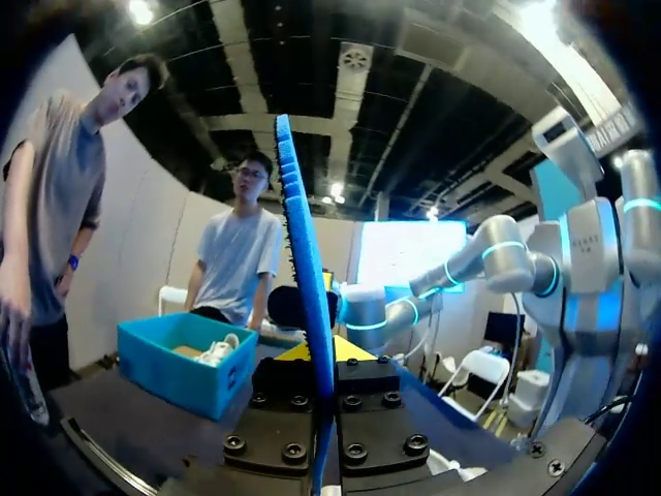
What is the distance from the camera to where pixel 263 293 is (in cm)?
99.6

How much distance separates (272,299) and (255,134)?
16.063 ft

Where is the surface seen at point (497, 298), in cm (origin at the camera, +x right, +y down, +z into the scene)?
(215.8, 57.7, 214.1)

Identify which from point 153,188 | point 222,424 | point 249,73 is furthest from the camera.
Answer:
point 249,73

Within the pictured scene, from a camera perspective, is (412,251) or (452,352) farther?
(452,352)

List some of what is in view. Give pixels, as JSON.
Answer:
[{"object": "insole", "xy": [307, 280]}]

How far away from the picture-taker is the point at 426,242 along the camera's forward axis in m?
1.831

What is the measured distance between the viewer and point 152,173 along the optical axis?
144.1cm

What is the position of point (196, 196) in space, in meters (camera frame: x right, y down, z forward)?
(-1.573, -0.670, 2.205)

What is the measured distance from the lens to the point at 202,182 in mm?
5112

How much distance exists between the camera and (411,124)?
3.383 metres

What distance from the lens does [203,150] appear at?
457.1 centimetres

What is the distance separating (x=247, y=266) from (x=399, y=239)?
58.33 inches

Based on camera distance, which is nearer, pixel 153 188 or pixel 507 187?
pixel 153 188

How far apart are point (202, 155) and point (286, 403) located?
6364 millimetres

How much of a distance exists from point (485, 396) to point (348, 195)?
5.556 m

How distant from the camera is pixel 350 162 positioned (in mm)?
4731

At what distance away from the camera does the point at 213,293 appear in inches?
38.18
